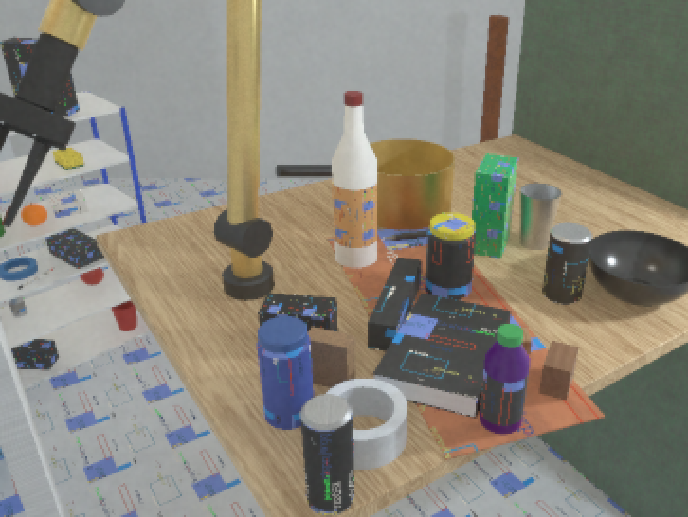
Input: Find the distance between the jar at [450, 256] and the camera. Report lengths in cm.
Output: approximately 106.2 cm
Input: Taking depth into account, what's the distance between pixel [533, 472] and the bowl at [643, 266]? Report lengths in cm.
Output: approximately 99.7 cm
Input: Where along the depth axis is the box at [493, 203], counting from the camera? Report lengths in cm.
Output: approximately 118.0 cm
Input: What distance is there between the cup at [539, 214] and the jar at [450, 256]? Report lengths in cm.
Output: approximately 24.7 cm
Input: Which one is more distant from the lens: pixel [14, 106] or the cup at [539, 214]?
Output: the cup at [539, 214]
